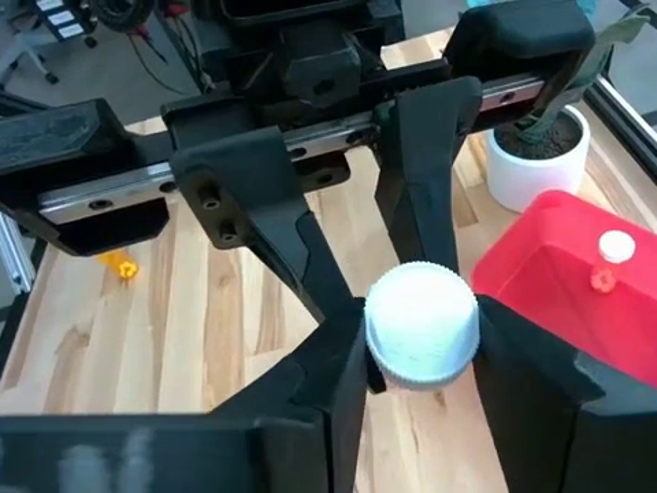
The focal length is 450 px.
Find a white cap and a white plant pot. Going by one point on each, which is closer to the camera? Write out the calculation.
White cap: pixel (420, 322), depth ≈ 9.8 cm
White plant pot: pixel (538, 156), depth ≈ 43.3 cm
Depths: 9.8 < 43.3
Answer: white cap
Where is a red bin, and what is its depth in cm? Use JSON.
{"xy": [634, 322], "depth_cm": 38.0}
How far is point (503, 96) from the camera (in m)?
0.164
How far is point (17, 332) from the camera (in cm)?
51.1
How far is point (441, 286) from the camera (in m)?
0.101
